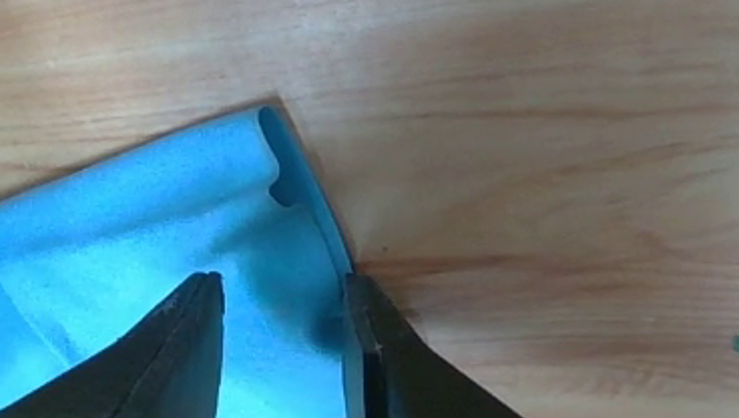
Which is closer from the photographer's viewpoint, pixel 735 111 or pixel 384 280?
pixel 735 111

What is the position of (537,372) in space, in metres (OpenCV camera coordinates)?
(0.028, 0.027, 0.148)

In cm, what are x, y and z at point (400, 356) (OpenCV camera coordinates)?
(0.3, 1.7, 10.3)

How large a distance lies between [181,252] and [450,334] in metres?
0.051

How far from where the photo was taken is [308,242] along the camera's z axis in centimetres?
14.8

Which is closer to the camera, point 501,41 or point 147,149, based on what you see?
point 501,41

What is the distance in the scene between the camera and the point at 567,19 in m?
0.114

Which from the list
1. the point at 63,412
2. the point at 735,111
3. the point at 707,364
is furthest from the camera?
the point at 707,364

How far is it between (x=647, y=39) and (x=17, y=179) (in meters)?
0.120

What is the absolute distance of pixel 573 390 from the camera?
0.484 ft

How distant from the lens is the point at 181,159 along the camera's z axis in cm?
14.8

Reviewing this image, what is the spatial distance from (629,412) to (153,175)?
90 millimetres

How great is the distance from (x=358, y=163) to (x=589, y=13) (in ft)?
0.142

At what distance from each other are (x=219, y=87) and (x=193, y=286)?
0.106ft

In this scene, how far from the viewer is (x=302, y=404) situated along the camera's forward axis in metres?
0.170

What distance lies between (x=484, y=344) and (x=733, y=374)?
38 millimetres

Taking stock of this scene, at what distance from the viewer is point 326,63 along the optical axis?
130mm

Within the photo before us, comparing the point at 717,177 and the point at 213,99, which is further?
the point at 213,99

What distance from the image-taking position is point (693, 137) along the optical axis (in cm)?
11.7

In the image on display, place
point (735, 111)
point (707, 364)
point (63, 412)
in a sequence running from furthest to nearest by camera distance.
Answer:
1. point (707, 364)
2. point (735, 111)
3. point (63, 412)

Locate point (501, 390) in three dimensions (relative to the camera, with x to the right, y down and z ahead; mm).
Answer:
(23, 31, 153)

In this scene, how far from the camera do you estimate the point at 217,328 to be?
0.142m

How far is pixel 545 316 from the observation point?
141 mm
